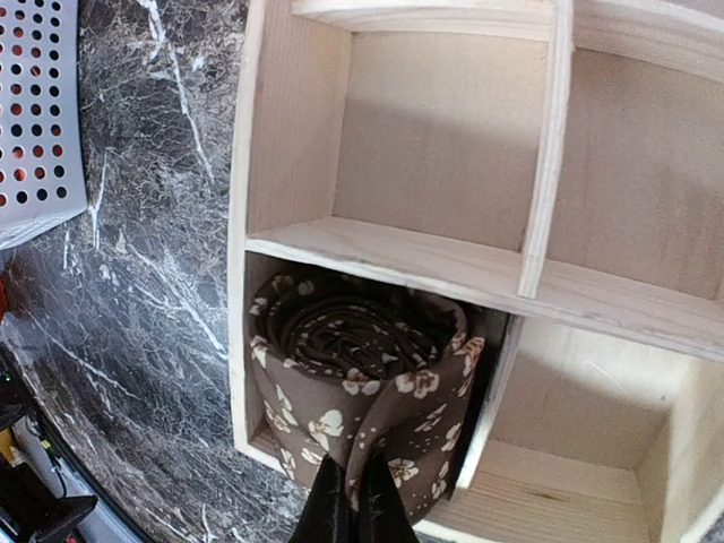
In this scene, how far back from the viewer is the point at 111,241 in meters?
0.23

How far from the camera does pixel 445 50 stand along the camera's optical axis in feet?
0.38

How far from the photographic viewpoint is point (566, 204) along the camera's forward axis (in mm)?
111

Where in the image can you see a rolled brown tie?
[362, 362]

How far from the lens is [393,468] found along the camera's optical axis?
85 mm

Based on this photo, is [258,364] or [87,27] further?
[87,27]

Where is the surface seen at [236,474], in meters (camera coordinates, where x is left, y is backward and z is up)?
(0.074, -0.221, -0.131)

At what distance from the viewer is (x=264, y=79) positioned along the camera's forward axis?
0.09 metres

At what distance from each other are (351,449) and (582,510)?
9.2 centimetres

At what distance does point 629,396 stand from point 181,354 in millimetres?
228

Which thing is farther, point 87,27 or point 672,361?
point 87,27

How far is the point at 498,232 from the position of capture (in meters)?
0.12

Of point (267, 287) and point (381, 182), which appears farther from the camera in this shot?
point (381, 182)

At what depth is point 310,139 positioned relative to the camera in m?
0.12

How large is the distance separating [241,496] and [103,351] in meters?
0.16

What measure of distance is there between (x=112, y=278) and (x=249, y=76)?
20.7cm

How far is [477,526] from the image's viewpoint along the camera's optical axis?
0.10 meters

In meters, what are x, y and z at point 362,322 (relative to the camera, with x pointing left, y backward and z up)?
(-0.003, -0.110, -0.014)
